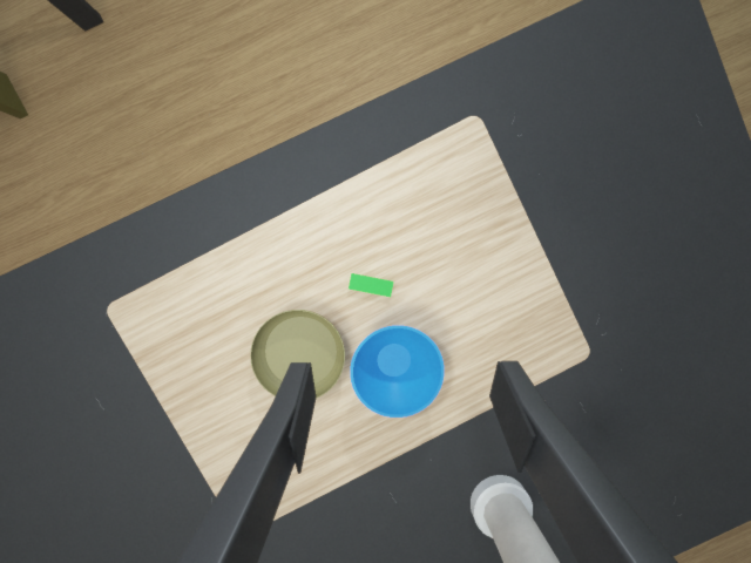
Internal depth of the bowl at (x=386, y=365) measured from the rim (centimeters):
5.0
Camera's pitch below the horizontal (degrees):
86
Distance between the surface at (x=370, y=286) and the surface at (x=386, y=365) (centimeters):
12.0
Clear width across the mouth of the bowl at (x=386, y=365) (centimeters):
11.8
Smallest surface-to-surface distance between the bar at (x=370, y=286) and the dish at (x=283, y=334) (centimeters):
5.2
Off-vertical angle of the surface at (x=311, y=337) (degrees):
90
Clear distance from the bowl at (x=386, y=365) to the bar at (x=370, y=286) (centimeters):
5.0
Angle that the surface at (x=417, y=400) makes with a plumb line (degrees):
30
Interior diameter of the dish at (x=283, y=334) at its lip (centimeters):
12.8
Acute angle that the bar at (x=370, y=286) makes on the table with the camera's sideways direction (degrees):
11
